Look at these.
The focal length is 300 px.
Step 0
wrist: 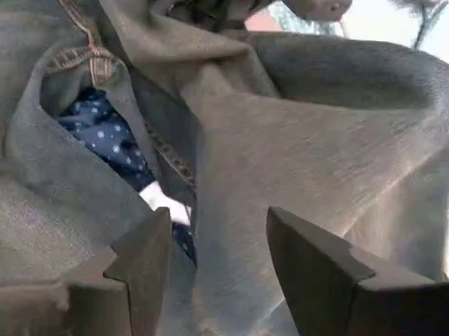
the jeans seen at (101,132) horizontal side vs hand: left
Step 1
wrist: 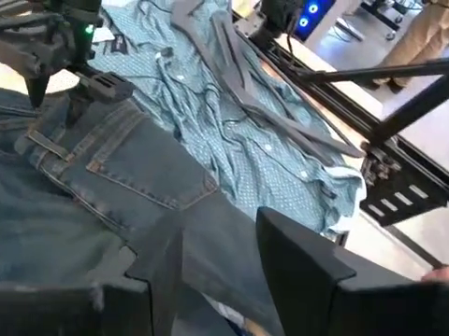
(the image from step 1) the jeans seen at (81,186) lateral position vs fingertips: left by 0.159 metres
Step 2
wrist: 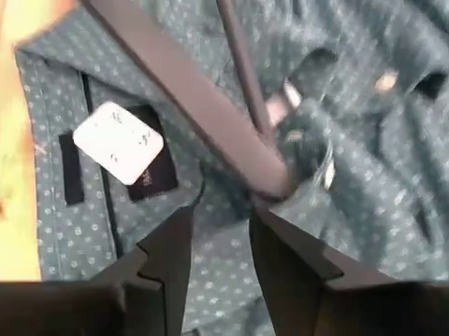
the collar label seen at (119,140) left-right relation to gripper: left
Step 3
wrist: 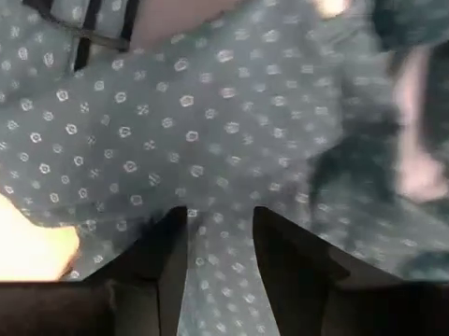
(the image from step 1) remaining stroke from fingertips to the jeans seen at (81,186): 0.264 metres
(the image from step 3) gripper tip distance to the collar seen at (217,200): 0.014 metres
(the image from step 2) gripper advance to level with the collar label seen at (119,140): 0.093 metres
